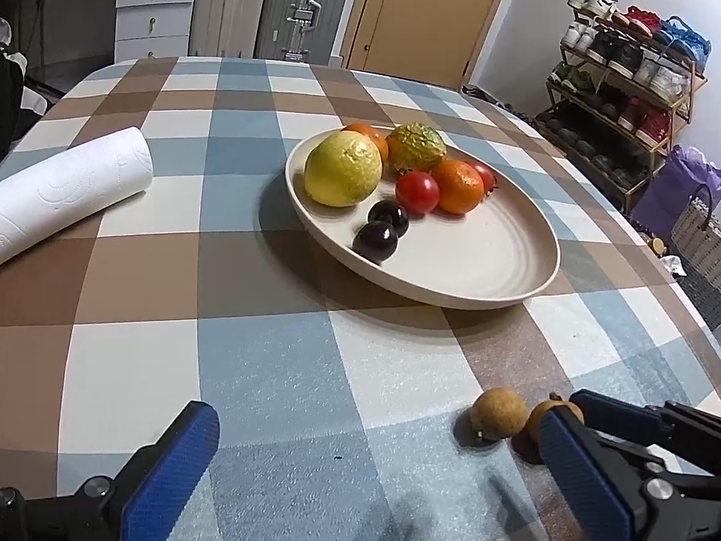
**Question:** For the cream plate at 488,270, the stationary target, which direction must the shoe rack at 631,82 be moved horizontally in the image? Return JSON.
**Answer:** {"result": "left"}

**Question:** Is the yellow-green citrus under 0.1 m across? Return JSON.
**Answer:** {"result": true}

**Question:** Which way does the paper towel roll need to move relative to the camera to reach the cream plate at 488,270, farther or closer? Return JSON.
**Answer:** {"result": "farther"}

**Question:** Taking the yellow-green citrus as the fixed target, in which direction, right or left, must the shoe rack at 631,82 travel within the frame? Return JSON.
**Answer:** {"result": "left"}

